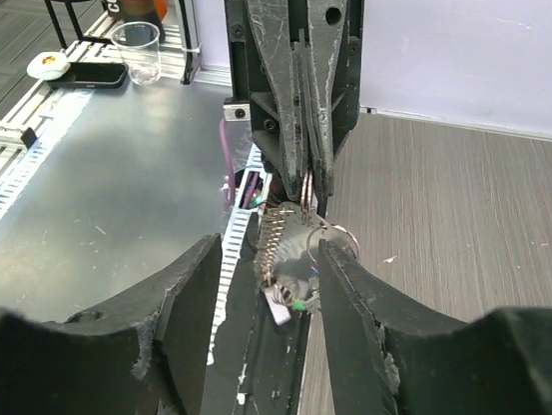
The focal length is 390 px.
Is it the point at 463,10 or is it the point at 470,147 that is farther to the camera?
the point at 470,147

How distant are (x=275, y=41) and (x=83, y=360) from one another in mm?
154

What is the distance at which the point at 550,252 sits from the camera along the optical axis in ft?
1.887

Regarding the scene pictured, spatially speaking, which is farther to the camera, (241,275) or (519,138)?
(519,138)

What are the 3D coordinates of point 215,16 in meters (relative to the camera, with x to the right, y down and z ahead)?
(-0.115, -0.360, 0.728)

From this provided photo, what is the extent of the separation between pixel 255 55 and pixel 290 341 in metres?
0.378

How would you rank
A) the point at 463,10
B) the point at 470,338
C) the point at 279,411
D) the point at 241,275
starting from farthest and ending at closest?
the point at 463,10, the point at 241,275, the point at 279,411, the point at 470,338

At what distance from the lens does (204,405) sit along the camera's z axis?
1.435 ft

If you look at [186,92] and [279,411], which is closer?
[279,411]

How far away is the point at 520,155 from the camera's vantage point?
0.696 m

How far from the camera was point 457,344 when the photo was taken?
4.3 cm

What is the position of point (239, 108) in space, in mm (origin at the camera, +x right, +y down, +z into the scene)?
(-21, -57, 223)

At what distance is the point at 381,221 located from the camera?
0.598 m

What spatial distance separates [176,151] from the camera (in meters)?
0.669

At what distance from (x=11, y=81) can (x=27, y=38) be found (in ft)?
1.347

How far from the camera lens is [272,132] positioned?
21.0 centimetres

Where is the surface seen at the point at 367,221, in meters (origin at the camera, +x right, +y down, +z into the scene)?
(0.140, 0.021, 0.597)

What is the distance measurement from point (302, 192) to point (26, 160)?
2.143 feet

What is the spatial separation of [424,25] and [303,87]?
0.623m

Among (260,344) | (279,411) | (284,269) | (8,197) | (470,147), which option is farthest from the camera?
(470,147)

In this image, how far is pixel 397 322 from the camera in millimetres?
71

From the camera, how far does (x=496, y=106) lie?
77.2cm

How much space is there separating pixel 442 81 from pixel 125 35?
2.042ft
